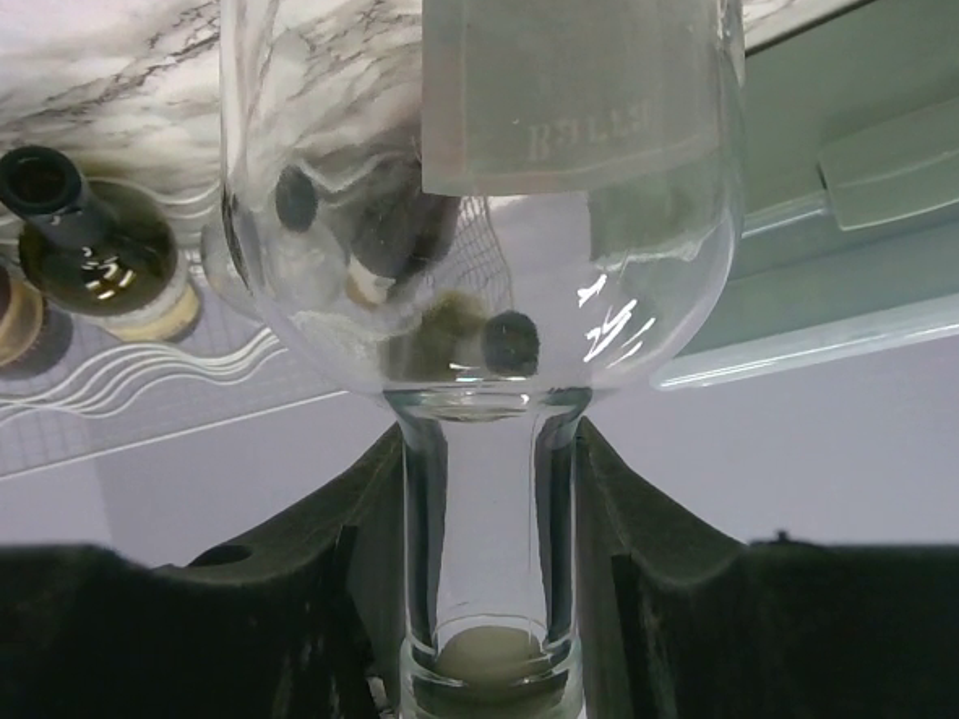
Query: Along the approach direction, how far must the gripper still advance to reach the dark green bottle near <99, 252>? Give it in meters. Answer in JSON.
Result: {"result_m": 0.16}
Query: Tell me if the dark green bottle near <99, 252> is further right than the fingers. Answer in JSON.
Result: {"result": false}
